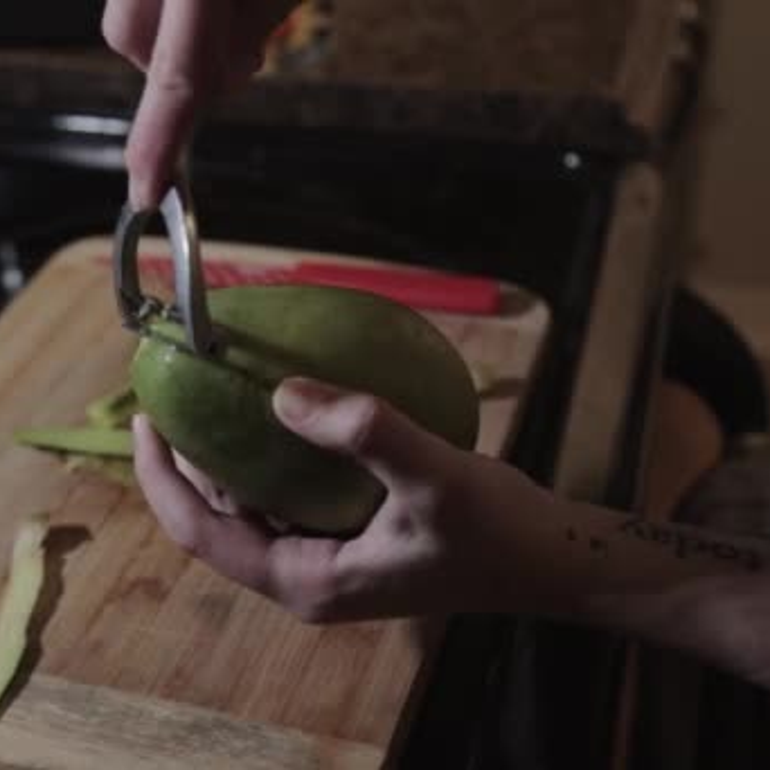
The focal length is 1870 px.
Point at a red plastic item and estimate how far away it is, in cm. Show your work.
Location: (352, 278)
Endpoints: (109, 260), (500, 291)
Size in the image = sqrt((500 - 109)**2 + (291 - 260)**2) = 392 px
True size ~ 18.6 cm
Depth = focal length * true size / size in the image = 1870 * 18.6 / 392 = 88.7 cm
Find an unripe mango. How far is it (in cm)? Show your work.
Location: (275, 354)
Endpoints: (140, 404), (473, 386)
Size in the image = sqrt((473 - 140)**2 + (404 - 386)**2) = 333 px
True size ~ 11.7 cm
Depth = focal length * true size / size in the image = 1870 * 11.7 / 333 = 65.7 cm
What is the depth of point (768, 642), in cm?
61.7
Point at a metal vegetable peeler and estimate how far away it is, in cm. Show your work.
Location: (183, 271)
Endpoints: (154, 210), (192, 352)
Size in the image = sqrt((192 - 154)**2 + (352 - 210)**2) = 147 px
True size ~ 5.0 cm
Depth = focal length * true size / size in the image = 1870 * 5.0 / 147 = 63.6 cm
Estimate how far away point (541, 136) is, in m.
1.037
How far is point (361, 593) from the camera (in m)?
0.627
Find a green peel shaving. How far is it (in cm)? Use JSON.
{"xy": [10, 620], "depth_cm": 70.9}
